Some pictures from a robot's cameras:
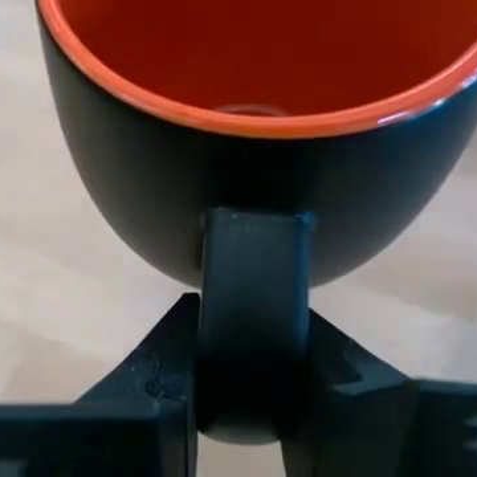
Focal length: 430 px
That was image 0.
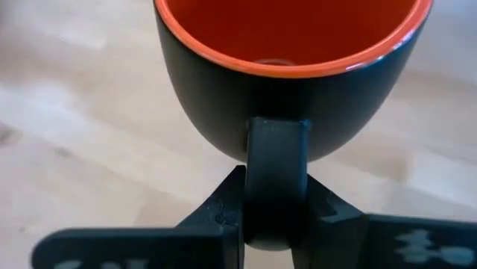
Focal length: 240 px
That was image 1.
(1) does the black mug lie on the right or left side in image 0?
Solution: Right
